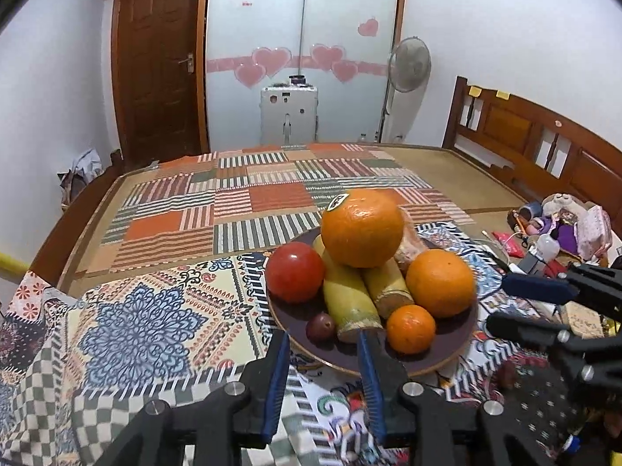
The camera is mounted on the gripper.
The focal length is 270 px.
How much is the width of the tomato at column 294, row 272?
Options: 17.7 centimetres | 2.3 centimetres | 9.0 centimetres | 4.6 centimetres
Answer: 4.6 centimetres
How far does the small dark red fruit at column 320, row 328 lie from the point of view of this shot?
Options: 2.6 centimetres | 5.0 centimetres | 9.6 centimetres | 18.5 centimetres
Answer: 18.5 centimetres
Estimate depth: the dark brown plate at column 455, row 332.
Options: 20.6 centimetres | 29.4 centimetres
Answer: 20.6 centimetres
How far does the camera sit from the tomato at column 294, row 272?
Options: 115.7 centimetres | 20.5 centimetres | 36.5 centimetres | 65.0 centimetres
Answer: 20.5 centimetres
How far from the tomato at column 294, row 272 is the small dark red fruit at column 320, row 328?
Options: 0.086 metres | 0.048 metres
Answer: 0.048 metres
